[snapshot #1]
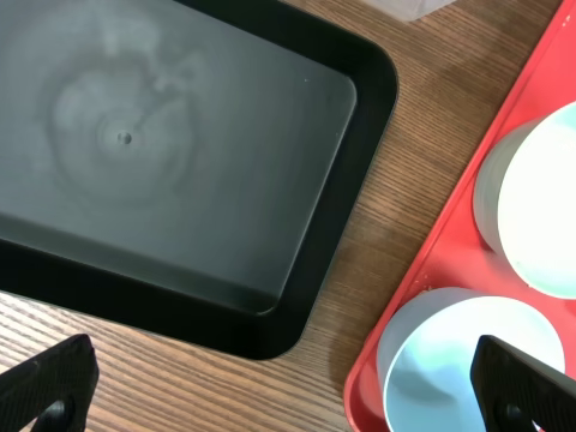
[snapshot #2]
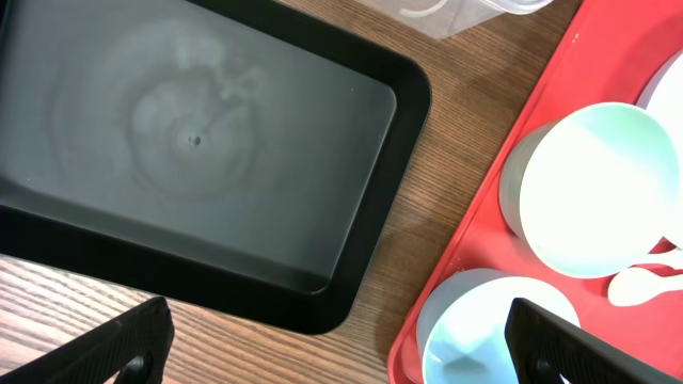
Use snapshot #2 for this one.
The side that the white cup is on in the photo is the right.
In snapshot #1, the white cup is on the right.
